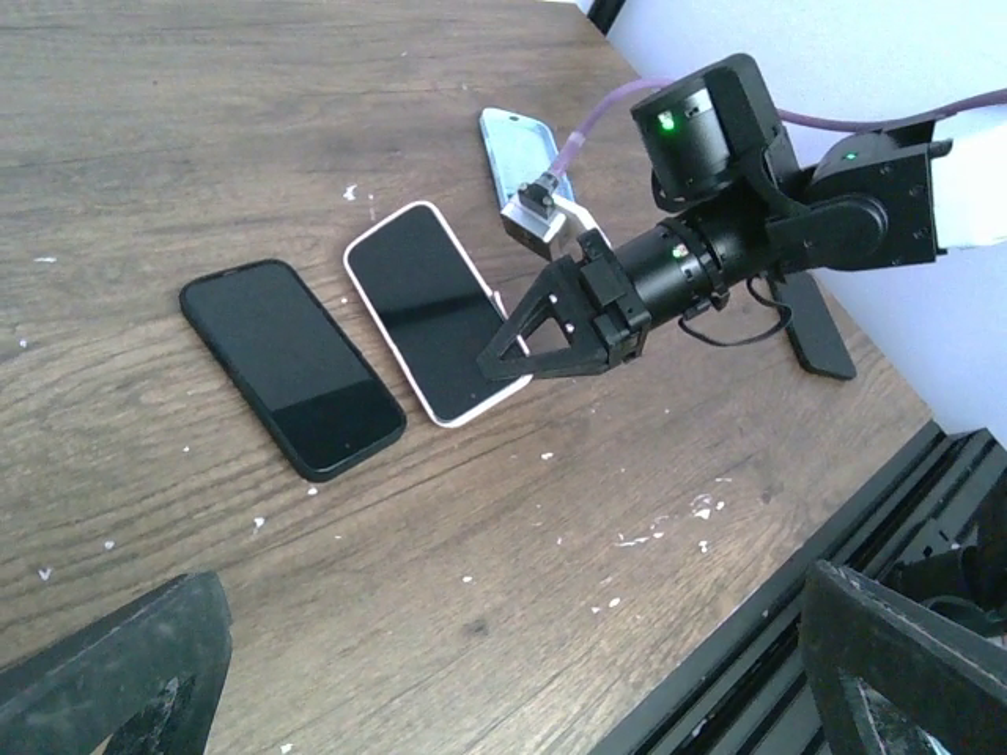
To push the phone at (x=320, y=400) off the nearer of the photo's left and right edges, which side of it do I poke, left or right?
Right.
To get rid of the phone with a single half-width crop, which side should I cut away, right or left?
Left.
